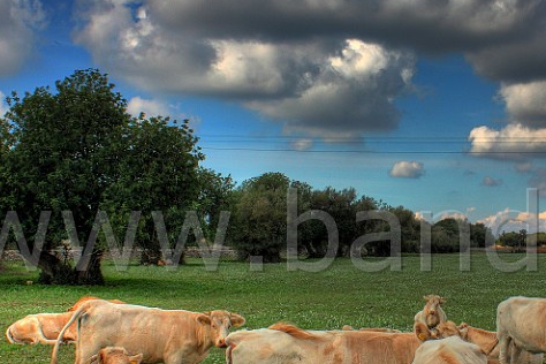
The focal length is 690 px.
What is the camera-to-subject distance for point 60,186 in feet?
128

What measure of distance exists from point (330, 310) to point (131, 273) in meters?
29.4

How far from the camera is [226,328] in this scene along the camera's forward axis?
475 inches

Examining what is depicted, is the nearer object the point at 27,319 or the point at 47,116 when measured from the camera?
the point at 27,319

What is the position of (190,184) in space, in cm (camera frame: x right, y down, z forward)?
(-461, 23, 4074)

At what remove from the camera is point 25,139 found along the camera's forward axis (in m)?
40.8

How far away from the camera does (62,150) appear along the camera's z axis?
134 feet

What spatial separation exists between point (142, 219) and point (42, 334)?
19409mm

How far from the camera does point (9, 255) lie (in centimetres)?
5479

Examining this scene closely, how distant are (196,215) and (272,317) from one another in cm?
1661

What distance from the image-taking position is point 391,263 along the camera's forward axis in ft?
232

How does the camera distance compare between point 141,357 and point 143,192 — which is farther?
point 143,192

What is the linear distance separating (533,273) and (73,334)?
1761 inches

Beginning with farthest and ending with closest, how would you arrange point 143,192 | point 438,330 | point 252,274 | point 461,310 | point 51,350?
1. point 252,274
2. point 143,192
3. point 461,310
4. point 51,350
5. point 438,330

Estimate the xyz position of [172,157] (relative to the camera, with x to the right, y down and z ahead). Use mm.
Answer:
(-5651, -1346, 41017)

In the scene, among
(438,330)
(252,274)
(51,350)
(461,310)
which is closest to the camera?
(438,330)

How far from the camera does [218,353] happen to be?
17292 mm

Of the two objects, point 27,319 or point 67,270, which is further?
point 67,270

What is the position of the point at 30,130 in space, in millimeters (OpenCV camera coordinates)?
(-13345, -2752, 41057)

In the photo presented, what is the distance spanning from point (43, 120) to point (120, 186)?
650cm

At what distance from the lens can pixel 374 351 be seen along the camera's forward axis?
27.4 feet

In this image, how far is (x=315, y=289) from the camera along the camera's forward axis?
3645 cm

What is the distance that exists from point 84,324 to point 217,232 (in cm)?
2887
